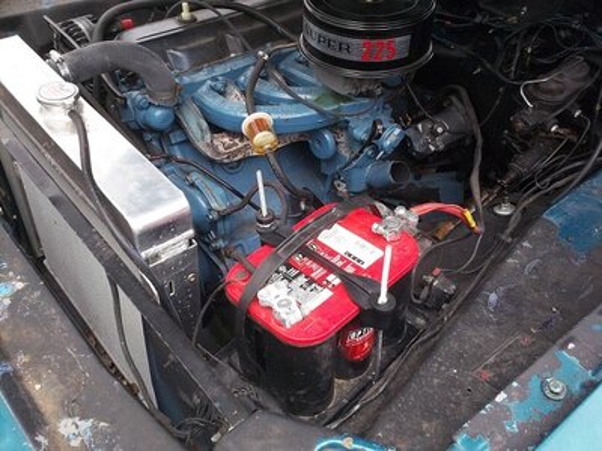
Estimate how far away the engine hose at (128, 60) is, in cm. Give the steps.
Edges: (60, 55), (178, 85)
True size: about 21.2 cm
Size in pixels = sqrt((178 - 60)^2 + (85 - 55)^2) = 122 px
Focal length: about 660 px
Depth = focal length * true size / size in pixels = 660 * 21.2 / 122 = 114.7 cm
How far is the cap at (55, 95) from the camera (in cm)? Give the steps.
Edges: (37, 92), (79, 96)
True size: about 6.4 cm
Size in pixels = sqrt((79 - 37)^2 + (96 - 92)^2) = 42 px
Depth = focal length * true size / size in pixels = 660 * 6.4 / 42 = 100.6 cm
